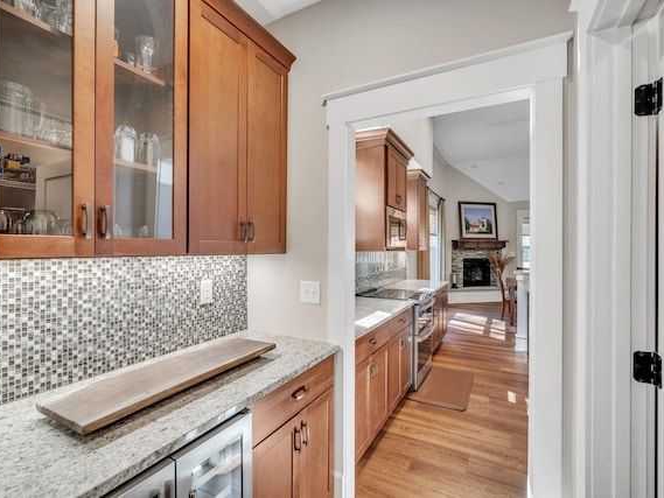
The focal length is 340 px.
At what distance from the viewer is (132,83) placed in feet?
3.90

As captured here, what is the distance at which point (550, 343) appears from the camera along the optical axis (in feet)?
4.41

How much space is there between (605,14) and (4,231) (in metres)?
1.82

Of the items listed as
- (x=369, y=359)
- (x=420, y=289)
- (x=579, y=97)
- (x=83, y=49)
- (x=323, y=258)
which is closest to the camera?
(x=83, y=49)

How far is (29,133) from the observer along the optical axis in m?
0.93

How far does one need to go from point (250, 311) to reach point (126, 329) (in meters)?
0.74

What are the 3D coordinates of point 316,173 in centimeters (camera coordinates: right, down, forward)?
(-8, -41, 184)

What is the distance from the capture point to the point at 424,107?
63.1 inches

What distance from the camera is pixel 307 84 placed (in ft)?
6.17

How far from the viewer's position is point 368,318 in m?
2.47

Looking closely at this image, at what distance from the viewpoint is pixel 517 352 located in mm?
4693

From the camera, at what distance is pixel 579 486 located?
1198 millimetres

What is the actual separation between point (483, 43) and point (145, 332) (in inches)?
76.4

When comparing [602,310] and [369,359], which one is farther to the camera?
[369,359]

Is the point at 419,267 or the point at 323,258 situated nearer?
the point at 323,258

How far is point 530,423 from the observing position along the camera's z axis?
1.43 metres

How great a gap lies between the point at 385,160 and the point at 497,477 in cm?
256

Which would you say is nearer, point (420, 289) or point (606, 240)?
point (606, 240)

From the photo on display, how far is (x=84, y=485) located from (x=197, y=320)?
3.50 feet

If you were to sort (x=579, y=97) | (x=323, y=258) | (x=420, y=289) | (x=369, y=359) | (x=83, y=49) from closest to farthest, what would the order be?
1. (x=83, y=49)
2. (x=579, y=97)
3. (x=323, y=258)
4. (x=369, y=359)
5. (x=420, y=289)

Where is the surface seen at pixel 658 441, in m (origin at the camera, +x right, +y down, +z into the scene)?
(0.99, 0.59, 1.07)

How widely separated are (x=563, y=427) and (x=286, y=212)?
156 centimetres

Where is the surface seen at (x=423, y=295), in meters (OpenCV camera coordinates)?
(0.96, 0.50, 3.67)
